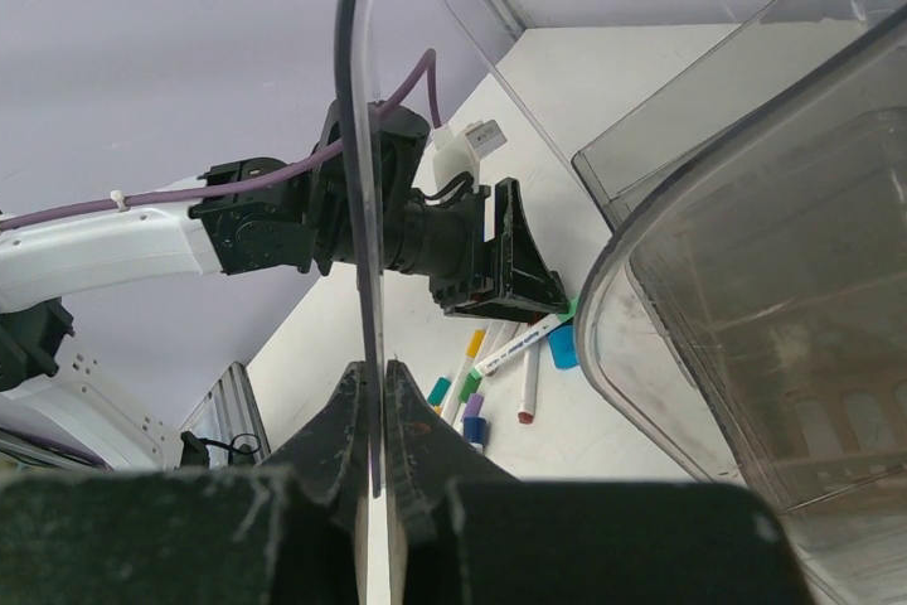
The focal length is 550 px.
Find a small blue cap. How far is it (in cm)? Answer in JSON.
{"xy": [559, 339], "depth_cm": 47.3}
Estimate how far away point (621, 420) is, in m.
0.41
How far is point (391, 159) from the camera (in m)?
0.37
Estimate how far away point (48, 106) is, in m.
0.67
